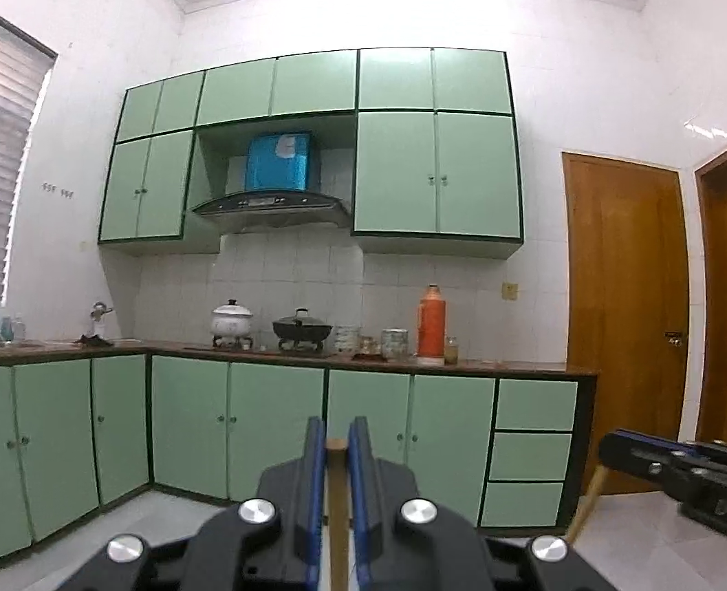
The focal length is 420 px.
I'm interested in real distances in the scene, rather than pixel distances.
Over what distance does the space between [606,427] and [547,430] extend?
2.733 ft

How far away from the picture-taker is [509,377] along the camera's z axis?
170.0 cm

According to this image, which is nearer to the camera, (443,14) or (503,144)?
(503,144)

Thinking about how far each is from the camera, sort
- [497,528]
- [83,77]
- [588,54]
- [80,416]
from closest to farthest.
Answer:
[80,416] < [497,528] < [83,77] < [588,54]

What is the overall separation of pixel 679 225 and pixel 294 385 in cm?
254.1

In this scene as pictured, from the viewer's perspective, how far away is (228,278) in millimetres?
2520

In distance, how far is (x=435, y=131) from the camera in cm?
194.1

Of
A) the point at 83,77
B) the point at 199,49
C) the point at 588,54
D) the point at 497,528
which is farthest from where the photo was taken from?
the point at 199,49

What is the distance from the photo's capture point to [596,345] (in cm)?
218.5

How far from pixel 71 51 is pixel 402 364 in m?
2.544

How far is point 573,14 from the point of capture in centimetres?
236.6

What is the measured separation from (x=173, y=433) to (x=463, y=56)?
8.120ft

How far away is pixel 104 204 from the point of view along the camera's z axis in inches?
87.24

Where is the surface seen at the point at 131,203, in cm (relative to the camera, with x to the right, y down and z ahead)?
(-134.3, -56.2, 217.8)

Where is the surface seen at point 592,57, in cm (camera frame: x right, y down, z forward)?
(162.8, -170.3, 232.1)

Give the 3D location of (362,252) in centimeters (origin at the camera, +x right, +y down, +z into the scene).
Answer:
(-0.7, -24.4, 241.4)

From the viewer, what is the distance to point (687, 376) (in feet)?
6.734

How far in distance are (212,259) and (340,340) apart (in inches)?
45.13

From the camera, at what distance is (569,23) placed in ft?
7.760

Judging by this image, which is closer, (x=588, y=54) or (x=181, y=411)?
(x=181, y=411)

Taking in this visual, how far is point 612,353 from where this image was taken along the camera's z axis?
216.8cm

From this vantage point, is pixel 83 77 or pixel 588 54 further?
pixel 588 54

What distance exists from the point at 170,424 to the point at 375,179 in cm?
158.2
